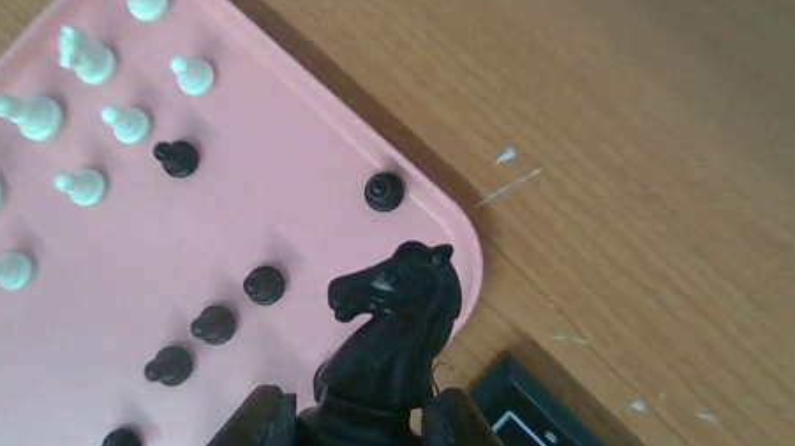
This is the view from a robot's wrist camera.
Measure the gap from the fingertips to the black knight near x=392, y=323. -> Estimated at 1.8 centimetres.
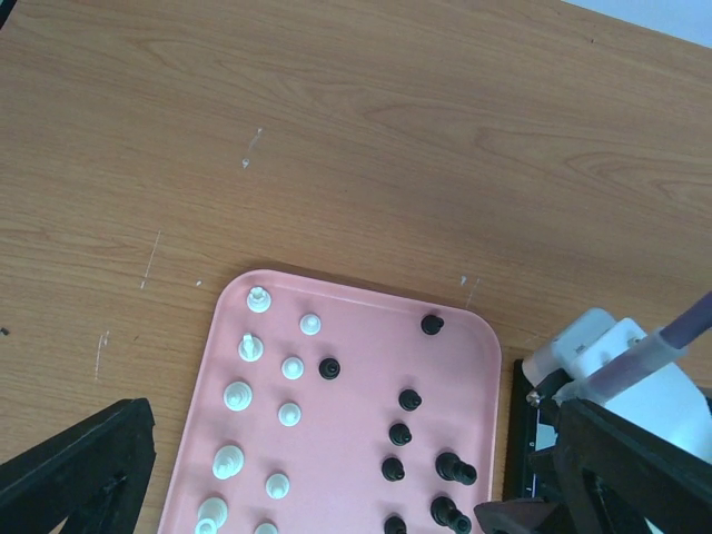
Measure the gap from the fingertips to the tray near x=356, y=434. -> Estimated at 23.6 centimetres.
